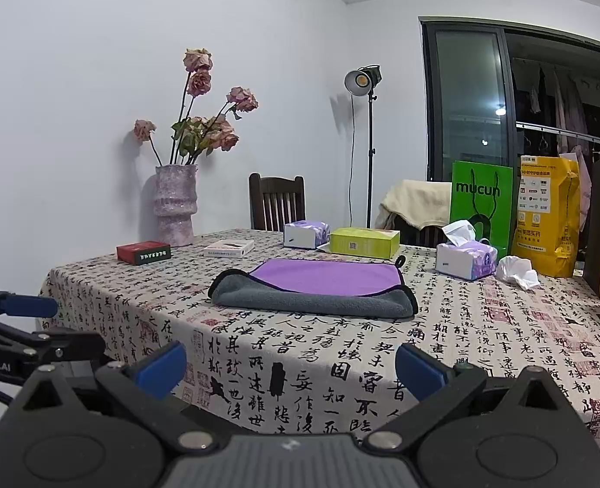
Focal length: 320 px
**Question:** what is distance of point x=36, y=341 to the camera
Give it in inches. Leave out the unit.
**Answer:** 5.1

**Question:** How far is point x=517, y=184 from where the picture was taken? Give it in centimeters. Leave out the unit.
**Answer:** 76.0

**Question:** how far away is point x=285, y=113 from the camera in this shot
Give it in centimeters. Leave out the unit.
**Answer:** 158.6

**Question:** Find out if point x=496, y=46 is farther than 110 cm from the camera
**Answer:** Yes

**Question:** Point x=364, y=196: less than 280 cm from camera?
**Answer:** Yes

